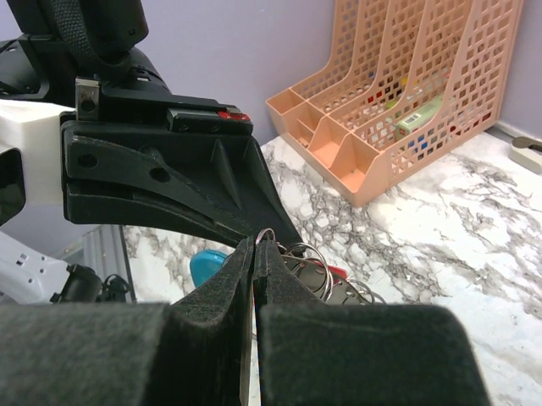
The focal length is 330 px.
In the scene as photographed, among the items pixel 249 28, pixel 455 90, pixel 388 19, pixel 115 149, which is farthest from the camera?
pixel 249 28

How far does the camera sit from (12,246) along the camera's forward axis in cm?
42.2

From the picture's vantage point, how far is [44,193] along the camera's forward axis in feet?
0.567

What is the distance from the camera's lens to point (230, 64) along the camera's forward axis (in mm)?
698

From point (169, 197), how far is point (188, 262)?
481 millimetres

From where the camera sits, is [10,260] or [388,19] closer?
[10,260]

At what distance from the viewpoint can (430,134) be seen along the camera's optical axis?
55.9cm

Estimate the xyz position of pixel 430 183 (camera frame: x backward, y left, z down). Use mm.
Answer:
(-570, -271, -35)

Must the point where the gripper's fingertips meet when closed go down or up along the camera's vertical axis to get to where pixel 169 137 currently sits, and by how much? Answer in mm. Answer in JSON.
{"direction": "up", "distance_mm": 54}

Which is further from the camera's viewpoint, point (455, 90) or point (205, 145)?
point (455, 90)

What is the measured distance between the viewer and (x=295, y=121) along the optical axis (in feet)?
2.325

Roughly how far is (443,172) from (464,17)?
0.839ft

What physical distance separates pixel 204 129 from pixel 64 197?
0.267ft

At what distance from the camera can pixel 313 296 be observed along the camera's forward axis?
8.3 centimetres

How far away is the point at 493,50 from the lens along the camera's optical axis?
19.81 inches

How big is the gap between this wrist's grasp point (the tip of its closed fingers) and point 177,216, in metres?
0.051

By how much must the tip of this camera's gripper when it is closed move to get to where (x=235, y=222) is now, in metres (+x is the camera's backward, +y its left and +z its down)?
(-0.019, 0.012, -0.009)

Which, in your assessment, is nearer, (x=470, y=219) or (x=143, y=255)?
(x=470, y=219)

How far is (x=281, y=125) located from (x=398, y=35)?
281 millimetres

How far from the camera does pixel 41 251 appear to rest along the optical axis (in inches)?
29.88

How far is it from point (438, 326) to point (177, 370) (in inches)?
1.08

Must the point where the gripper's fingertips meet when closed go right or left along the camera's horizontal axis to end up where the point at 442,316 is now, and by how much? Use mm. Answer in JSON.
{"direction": "right", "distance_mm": 24}

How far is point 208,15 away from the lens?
629 millimetres

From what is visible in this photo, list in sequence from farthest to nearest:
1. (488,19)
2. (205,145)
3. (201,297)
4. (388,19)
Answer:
(388,19)
(488,19)
(205,145)
(201,297)

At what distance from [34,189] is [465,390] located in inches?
7.86

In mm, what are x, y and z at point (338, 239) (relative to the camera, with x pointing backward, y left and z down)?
(-554, -109, 58)

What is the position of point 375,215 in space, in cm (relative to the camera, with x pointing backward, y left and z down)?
(-56.3, -17.4, 1.8)
